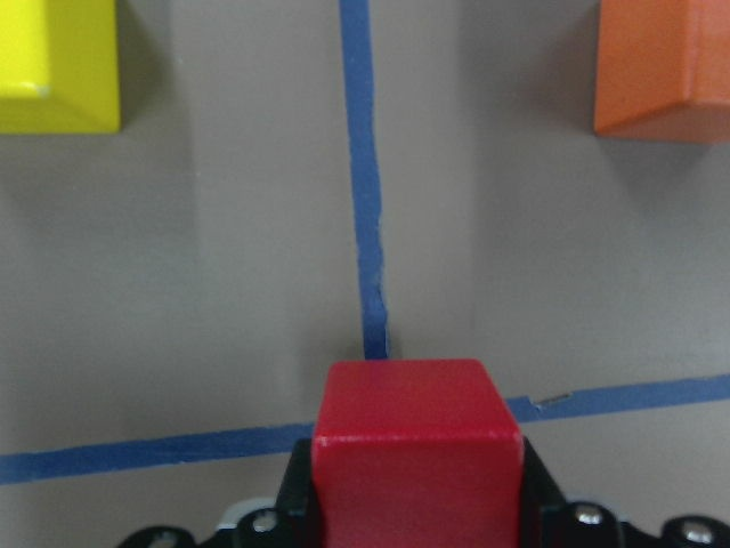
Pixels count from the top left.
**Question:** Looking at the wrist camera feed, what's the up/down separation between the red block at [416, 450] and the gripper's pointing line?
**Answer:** 0.8 inches up.

